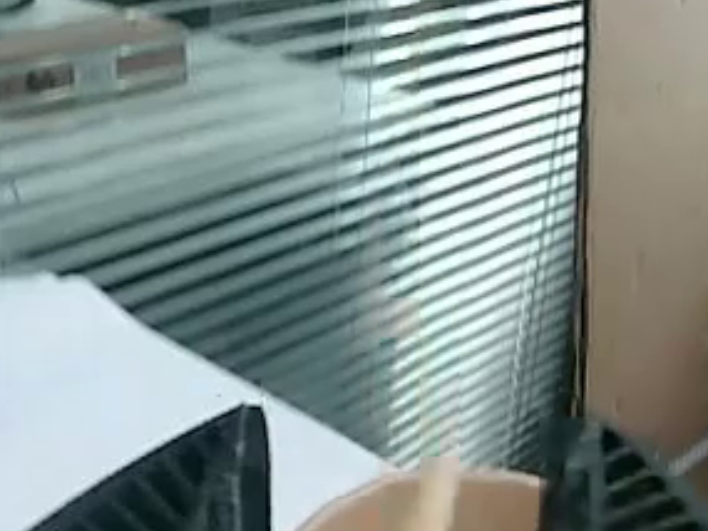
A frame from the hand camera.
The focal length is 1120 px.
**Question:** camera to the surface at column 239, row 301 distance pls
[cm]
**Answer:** 88.7 cm

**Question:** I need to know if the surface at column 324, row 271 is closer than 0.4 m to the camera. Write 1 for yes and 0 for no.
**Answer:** 0

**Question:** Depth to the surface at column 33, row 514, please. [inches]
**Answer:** 19.5 in

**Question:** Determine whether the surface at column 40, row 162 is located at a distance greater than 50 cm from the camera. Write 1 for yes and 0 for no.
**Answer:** 1

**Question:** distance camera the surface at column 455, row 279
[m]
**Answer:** 1.067 m

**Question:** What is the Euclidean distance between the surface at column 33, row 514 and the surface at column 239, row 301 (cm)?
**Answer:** 40.4 cm

